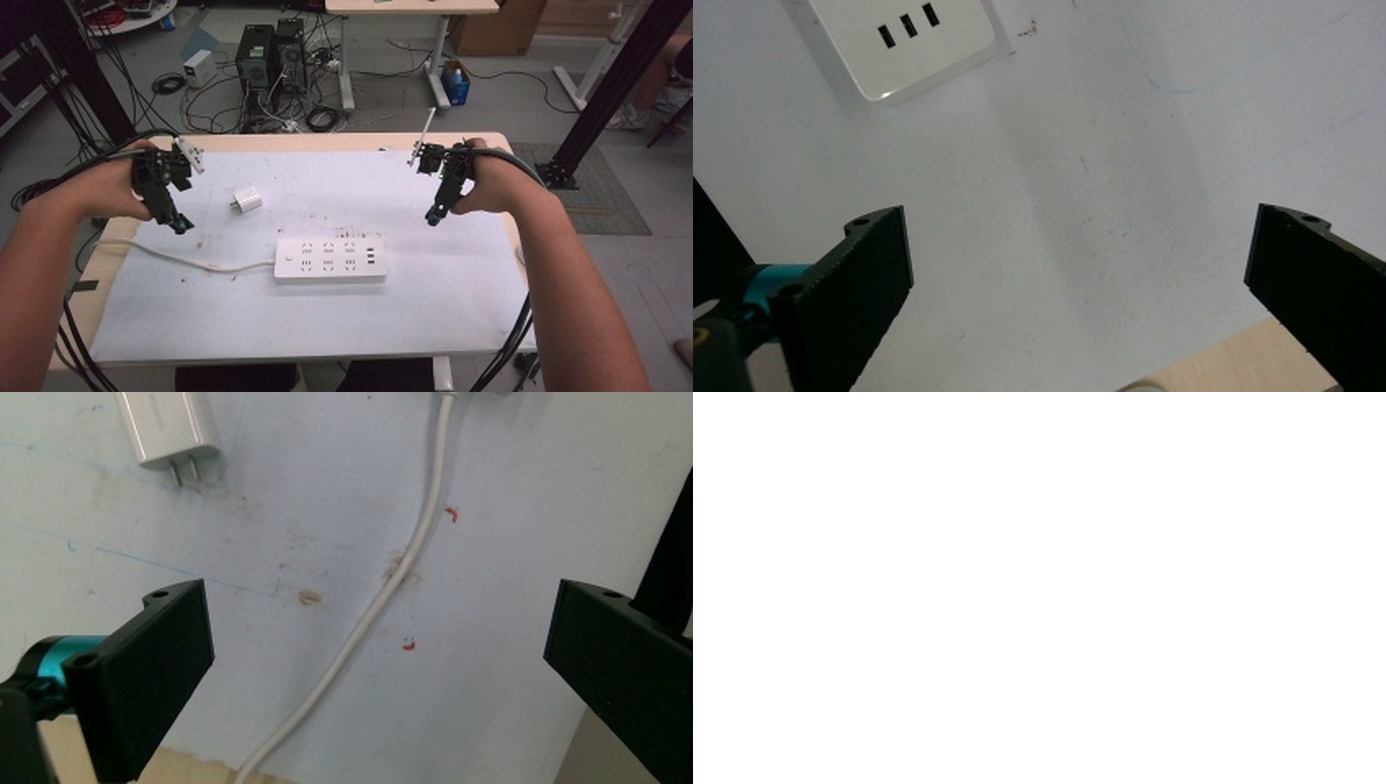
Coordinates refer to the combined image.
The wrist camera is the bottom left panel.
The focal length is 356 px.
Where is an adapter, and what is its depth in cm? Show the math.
Location: (167, 428)
Endpoints: (132, 444), (212, 421)
Size in the image = sqrt((212 - 132)^2 + (444 - 421)^2) = 83 px
Physical size ≈ 4.8 cm
Depth = focal length * physical size / size in the image = 356 * 4.8 / 83 = 20.6 cm
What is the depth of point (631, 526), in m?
0.24
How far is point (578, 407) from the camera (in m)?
0.23
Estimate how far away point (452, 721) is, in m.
0.27
